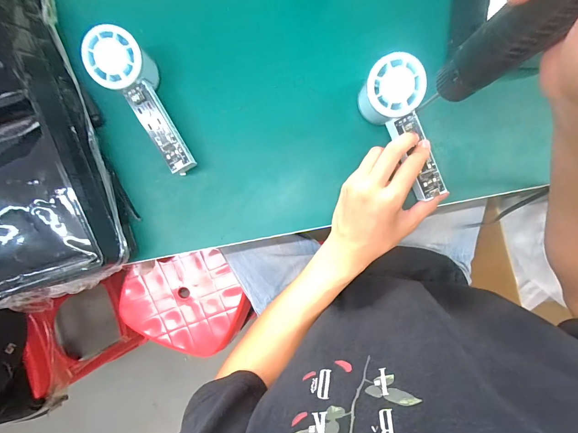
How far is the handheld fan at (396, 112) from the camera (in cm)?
33.8
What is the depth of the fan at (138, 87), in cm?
35.6
